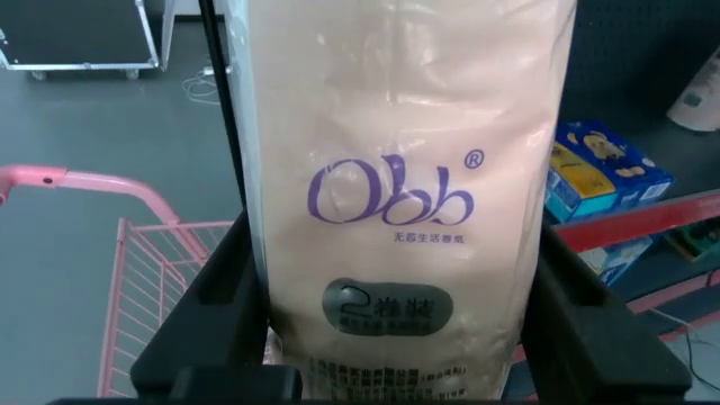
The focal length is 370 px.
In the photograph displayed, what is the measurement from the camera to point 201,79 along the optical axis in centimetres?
231.8

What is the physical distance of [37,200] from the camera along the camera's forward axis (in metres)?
1.518

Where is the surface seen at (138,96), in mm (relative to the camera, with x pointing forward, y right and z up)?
(2122, -1257, 644)

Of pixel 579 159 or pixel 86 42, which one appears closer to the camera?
pixel 579 159

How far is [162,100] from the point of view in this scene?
2129 mm

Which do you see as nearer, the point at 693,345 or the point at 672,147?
the point at 672,147

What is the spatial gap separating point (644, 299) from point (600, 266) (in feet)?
1.034

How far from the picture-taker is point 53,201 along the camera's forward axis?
1.526 meters

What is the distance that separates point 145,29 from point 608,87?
2139 mm

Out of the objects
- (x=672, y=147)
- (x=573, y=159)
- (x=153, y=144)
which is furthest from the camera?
(x=153, y=144)

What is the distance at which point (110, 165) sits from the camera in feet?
5.726

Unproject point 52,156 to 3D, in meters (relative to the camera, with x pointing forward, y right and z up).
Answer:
(1.734, -1.430, 0.244)

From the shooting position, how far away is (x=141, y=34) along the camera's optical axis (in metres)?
1.977

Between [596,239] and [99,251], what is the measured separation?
1599mm

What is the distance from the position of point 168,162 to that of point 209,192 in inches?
11.77

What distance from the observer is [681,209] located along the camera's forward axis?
524mm

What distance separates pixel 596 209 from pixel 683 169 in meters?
0.276

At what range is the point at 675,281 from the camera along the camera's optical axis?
1.011m

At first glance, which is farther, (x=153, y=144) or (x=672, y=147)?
(x=153, y=144)

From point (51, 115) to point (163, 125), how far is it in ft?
1.803

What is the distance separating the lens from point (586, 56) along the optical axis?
2.323 ft

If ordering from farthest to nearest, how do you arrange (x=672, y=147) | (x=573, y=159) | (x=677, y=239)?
(x=677, y=239) → (x=672, y=147) → (x=573, y=159)

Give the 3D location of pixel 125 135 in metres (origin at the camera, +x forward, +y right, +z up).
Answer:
(1.896, -1.191, 0.375)
